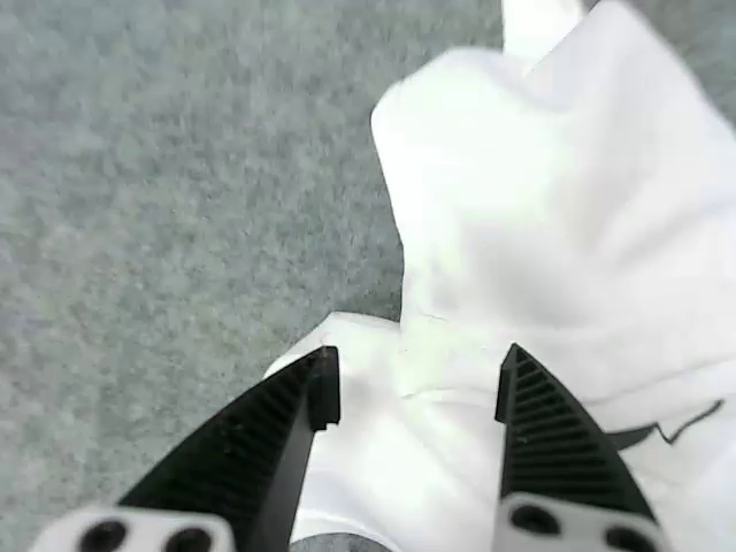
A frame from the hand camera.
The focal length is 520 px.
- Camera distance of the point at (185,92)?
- 6.8 inches, roughly.
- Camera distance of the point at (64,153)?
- 6.7 inches, roughly.
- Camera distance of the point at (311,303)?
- 7.1 inches, roughly.
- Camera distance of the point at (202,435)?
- 3.8 inches, roughly.
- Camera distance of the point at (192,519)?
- 2.9 inches, roughly.
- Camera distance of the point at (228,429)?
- 3.9 inches, roughly.
